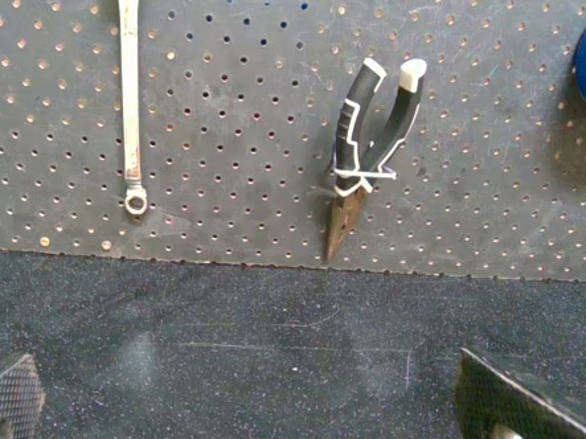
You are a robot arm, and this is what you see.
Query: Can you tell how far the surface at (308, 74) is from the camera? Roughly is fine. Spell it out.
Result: thirty-two centimetres
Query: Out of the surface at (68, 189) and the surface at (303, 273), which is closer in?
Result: the surface at (68, 189)
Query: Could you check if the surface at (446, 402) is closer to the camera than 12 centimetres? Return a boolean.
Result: false
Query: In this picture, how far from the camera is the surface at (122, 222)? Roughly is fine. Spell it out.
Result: thirty-five centimetres
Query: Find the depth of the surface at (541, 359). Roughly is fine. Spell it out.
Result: thirty-four centimetres
